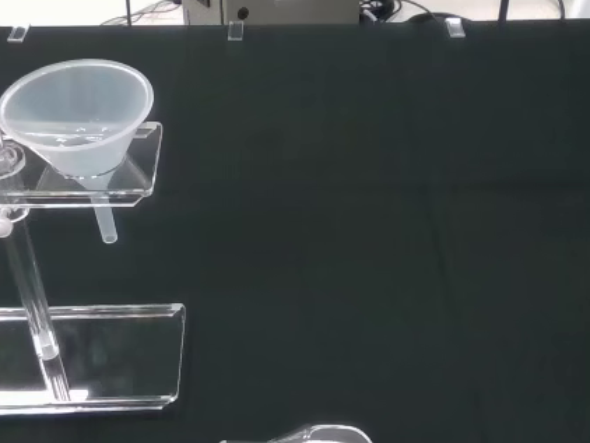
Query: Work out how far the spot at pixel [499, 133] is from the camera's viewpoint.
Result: About 87.7 centimetres.
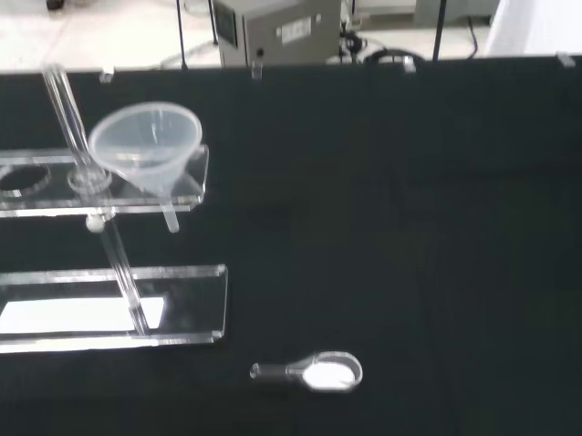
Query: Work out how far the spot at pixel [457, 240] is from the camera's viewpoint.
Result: About 67.5 centimetres.
